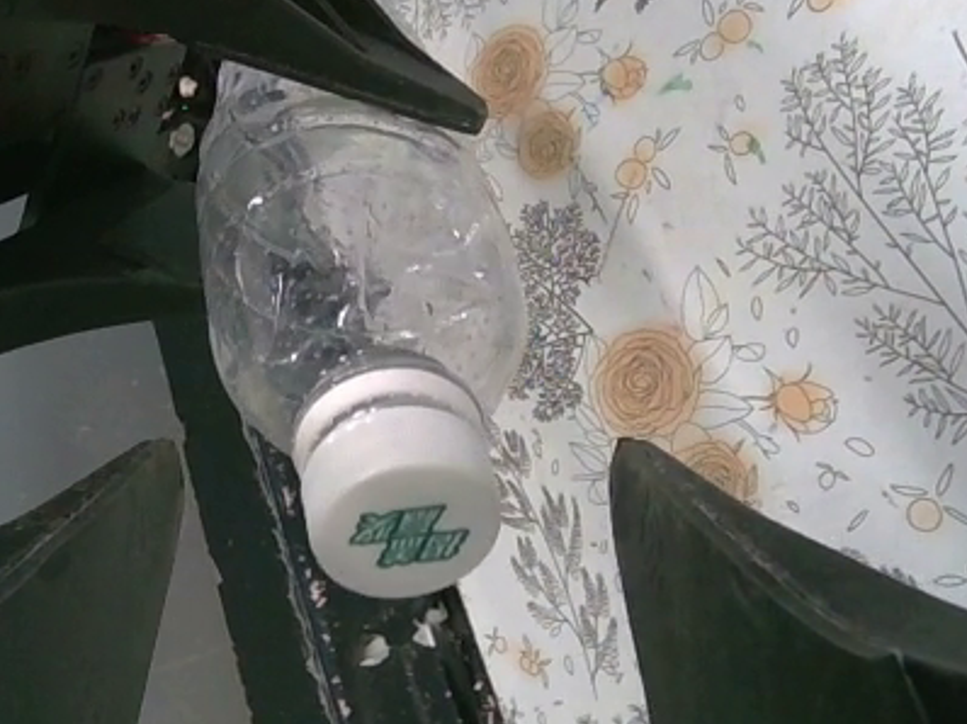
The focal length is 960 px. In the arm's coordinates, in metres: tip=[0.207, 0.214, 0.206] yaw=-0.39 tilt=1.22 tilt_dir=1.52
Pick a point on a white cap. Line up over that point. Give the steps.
White cap: at (399, 494)
Where the gripper would land: (395, 458)
Error right in the image ≈ 0.007 m
Error up in the image ≈ -0.007 m
Image right, in the arm's axes = (cos(yaw), sin(yaw)) = (cos(-0.39), sin(-0.39)) = (0.925, -0.380)
Image up, in the arm's axes = (-sin(yaw), cos(yaw)) = (0.380, 0.925)
Move = error right · image right + error up · image up = 0.007 · (0.925, -0.380) + (-0.007) · (0.380, 0.925) = (0.004, -0.009) m
Goal = tip + move = (0.207, 0.214) + (0.004, -0.009) = (0.211, 0.205) m
Distance to move = √(0.004² + (-0.009)²) = 0.010 m
Lined up before moving (within 0.02 m)? 0.010 < 0.02, so yes
